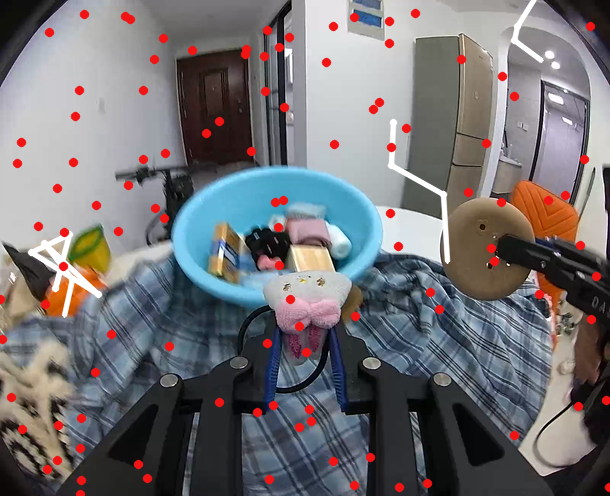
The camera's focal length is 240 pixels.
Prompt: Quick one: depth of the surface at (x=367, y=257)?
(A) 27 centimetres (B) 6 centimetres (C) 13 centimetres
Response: (A) 27 centimetres

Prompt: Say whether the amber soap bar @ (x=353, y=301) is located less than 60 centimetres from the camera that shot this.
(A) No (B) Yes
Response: (B) Yes

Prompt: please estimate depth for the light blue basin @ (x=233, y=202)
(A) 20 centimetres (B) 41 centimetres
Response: (B) 41 centimetres

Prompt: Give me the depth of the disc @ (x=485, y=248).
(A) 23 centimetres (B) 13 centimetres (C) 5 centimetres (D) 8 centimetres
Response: (B) 13 centimetres

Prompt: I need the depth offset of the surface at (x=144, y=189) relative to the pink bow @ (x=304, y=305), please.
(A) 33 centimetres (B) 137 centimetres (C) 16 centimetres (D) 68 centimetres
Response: (B) 137 centimetres

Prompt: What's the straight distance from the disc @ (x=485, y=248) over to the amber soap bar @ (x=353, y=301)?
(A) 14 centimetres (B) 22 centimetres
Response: (B) 22 centimetres

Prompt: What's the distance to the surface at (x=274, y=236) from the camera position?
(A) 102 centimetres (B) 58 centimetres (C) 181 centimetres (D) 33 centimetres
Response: (D) 33 centimetres

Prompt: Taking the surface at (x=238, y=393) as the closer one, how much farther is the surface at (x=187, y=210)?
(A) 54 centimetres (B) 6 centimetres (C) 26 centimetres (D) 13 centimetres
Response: (C) 26 centimetres

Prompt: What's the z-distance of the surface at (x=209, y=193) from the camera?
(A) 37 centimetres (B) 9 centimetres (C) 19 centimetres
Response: (A) 37 centimetres

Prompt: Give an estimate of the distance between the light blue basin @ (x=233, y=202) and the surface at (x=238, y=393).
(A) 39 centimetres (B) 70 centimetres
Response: (A) 39 centimetres

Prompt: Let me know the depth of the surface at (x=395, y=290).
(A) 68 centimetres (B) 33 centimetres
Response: (B) 33 centimetres

